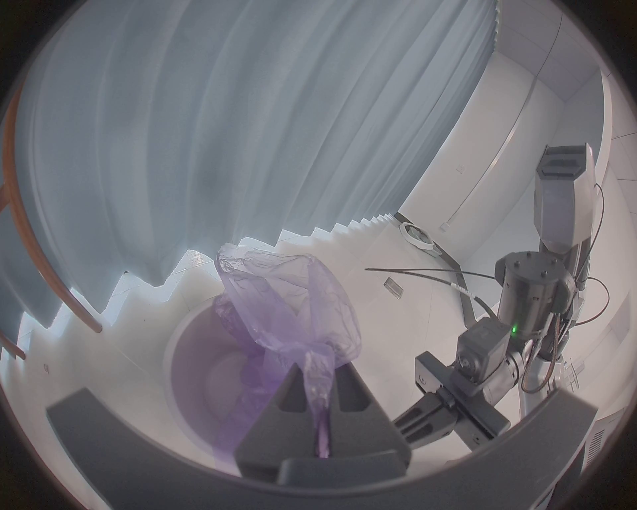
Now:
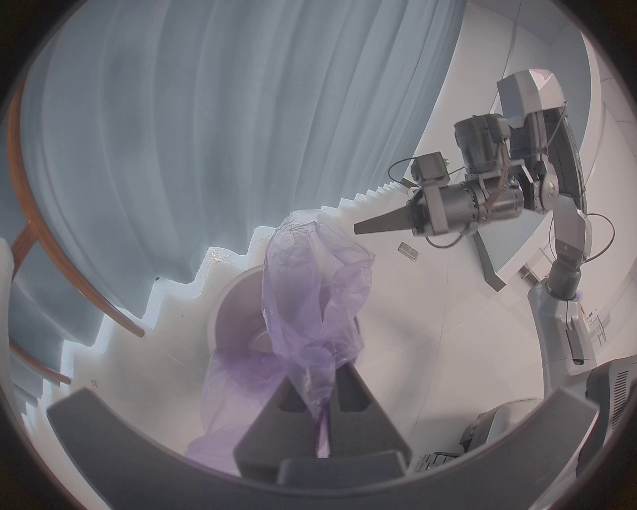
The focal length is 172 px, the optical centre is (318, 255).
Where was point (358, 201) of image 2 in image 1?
[352, 228]
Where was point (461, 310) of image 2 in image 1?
[439, 354]
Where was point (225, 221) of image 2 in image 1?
[210, 225]
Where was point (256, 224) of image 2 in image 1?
[244, 234]
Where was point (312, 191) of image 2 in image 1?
[309, 210]
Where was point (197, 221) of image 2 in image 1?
[180, 220]
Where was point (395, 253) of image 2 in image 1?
[381, 288]
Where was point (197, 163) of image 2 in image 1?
[193, 155]
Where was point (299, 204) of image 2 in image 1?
[292, 222]
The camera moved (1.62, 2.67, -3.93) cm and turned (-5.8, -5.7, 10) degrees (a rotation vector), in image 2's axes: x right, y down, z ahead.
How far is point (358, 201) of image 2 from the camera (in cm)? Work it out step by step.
Same point in image 1: (352, 228)
Lens distortion: small
Corrected for the turn = (352, 228) rotated by (5.8, 5.7, -10) degrees = (364, 202)
Parallax in x = 364 − 358 = 6 px, too small to triangulate
Estimated depth ≈ 116.9 cm
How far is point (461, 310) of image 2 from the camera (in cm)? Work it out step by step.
Same point in image 1: (439, 354)
Lens distortion: too large to triangulate
Estimated depth ≈ 66.4 cm
